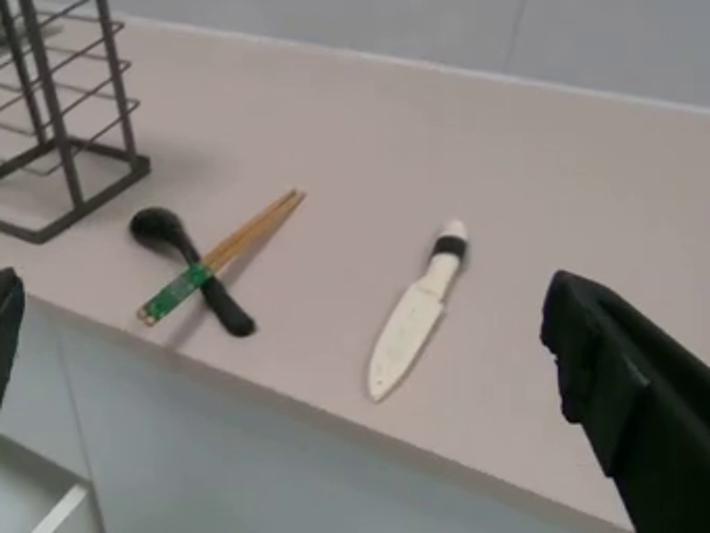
The camera is separated from the spoon at pixel (188, 263) by 465 mm.
A straight line from pixel (196, 207) to the spoon at pixel (188, 263) would be 111 mm long.
Of pixel (663, 452) and pixel (309, 375), the lower depth value goes to pixel (663, 452).
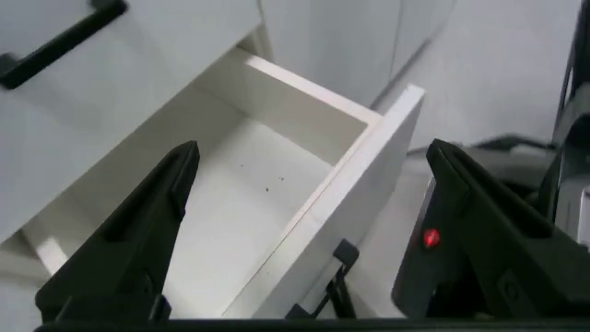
The camera is separated from the drawer at pixel (392, 120) by 280 mm.
A straight line from pixel (80, 275) to the drawer at pixel (392, 120) would be 263 mm long.
Of pixel (80, 275) and pixel (481, 96), the lower depth value goes to pixel (80, 275).
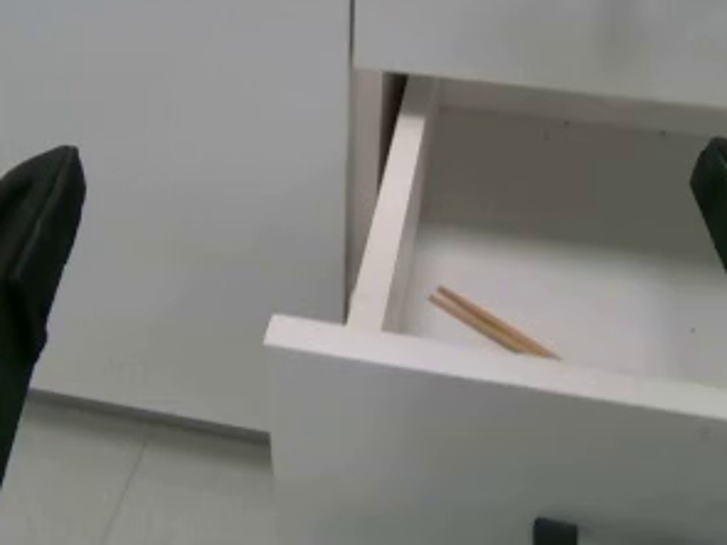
The camera is separated from the drawer at pixel (540, 432) by 360 mm.
A straight line from pixel (321, 62) to the drawer at pixel (540, 432) would be 264 mm long.
Of pixel (52, 398) and pixel (149, 77), the lower depth value goes to pixel (149, 77).
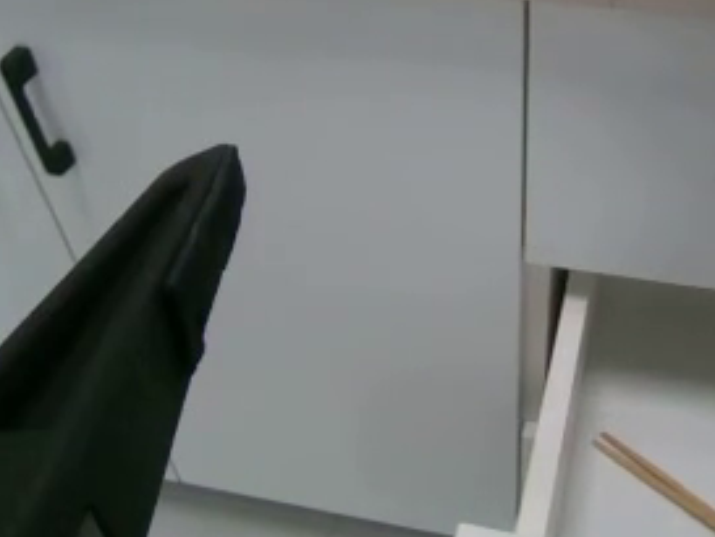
The camera is separated from pixel (527, 412) by 724 mm.
A straight line from pixel (506, 148) to the open drawer at pixel (556, 396) would be 171 mm long.
Of pixel (354, 9) and pixel (106, 79), the lower depth value goes to pixel (354, 9).
